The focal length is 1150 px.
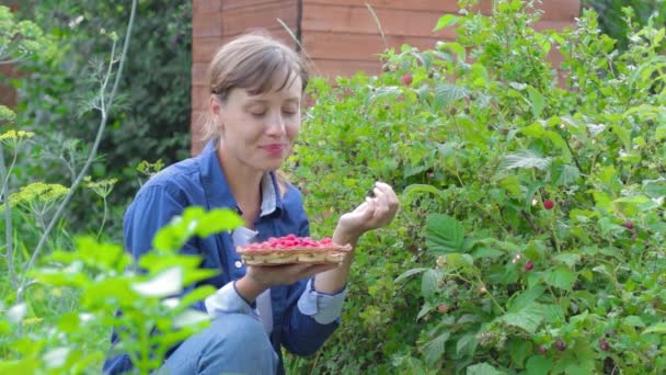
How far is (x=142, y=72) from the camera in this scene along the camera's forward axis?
6941 millimetres

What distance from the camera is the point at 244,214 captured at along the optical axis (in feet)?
9.37

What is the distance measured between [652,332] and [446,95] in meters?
0.74

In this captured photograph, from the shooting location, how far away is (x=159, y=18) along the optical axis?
22.7 ft

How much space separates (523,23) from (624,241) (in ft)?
2.07

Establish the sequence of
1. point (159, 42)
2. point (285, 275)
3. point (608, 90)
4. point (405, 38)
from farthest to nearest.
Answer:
1. point (159, 42)
2. point (405, 38)
3. point (608, 90)
4. point (285, 275)

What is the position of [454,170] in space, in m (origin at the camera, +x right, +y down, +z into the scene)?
(0.29, -0.04, 2.72)

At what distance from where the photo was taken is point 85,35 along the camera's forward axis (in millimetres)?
7199

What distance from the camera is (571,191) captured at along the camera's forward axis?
2.65 m

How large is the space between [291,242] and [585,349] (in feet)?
2.11

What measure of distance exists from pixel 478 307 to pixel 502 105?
0.54 metres

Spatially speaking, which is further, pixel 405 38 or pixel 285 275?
pixel 405 38

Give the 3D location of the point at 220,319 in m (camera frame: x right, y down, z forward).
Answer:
(-0.24, 0.28, 2.45)

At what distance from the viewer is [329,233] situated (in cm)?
307

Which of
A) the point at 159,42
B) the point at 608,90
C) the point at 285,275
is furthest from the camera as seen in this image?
the point at 159,42

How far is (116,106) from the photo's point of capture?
658 centimetres

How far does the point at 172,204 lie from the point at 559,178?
0.88 m

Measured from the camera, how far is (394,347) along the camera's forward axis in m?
2.94

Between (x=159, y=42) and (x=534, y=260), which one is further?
(x=159, y=42)

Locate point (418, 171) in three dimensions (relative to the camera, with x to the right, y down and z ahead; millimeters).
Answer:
(210, -39, 2805)

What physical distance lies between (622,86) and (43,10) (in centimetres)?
515

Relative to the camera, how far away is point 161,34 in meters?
6.92

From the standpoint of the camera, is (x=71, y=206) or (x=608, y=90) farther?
(x=71, y=206)
